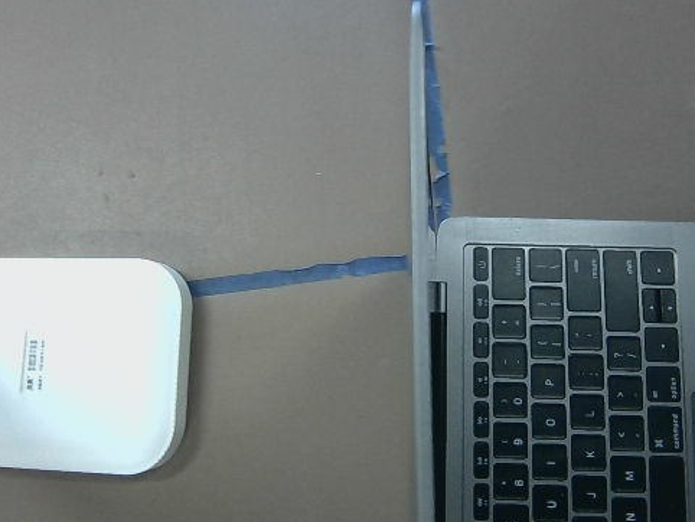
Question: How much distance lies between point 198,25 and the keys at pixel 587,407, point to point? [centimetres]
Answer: Best guess: 31.8 centimetres.

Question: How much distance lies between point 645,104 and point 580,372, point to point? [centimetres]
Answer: Best guess: 15.3 centimetres.

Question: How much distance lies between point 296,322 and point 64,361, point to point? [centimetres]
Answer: Best guess: 13.5 centimetres.

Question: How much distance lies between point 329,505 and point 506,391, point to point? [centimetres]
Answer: Best guess: 11.8 centimetres.

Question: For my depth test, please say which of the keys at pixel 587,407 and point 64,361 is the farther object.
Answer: The more distant is point 64,361.

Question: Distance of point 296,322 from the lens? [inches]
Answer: Depth: 14.9 inches.

